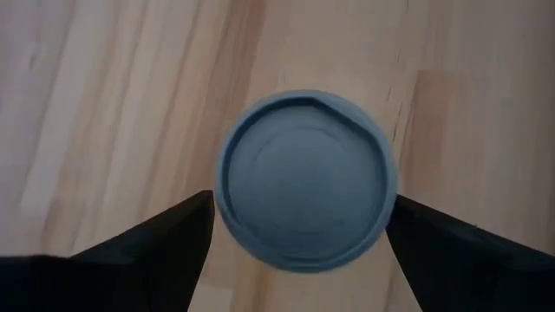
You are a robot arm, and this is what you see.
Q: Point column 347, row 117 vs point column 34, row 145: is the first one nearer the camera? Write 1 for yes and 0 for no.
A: 1
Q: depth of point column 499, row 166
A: I'd say 7 inches.
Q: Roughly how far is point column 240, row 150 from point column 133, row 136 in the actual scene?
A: Around 5 inches, point to point.
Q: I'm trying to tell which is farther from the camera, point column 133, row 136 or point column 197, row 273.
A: Point column 133, row 136 sits farther back.
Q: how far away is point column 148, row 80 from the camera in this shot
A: Depth: 8 inches.
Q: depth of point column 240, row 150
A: Close to 4 inches.
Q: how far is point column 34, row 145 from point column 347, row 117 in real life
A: ~8 inches
